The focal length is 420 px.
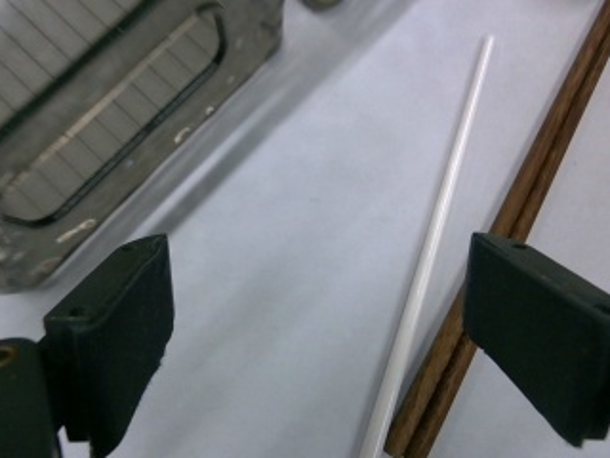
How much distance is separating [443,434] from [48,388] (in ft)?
0.473

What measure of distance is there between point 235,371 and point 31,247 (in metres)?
0.084

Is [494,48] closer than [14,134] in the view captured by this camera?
No

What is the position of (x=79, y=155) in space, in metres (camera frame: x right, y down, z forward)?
(-0.091, -0.030, 0.162)

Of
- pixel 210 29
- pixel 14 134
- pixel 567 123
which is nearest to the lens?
pixel 14 134

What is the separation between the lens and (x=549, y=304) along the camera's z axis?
7.6cm

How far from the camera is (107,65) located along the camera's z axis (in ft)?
0.315

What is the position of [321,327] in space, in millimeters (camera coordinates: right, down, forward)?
(6, 38, 162)

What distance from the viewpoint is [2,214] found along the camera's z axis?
10.7cm

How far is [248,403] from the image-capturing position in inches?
6.16

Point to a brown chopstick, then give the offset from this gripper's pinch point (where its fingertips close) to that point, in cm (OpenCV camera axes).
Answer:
(549, 163), offset (9.5, -3.4, 5.8)

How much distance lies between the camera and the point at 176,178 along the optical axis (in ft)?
0.542

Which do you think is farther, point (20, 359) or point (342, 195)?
point (342, 195)

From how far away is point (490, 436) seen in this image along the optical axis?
161 millimetres

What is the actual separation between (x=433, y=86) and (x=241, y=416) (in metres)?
0.154

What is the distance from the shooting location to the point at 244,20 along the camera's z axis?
0.431 ft

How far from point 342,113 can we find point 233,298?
88mm

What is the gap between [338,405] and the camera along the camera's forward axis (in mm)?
158
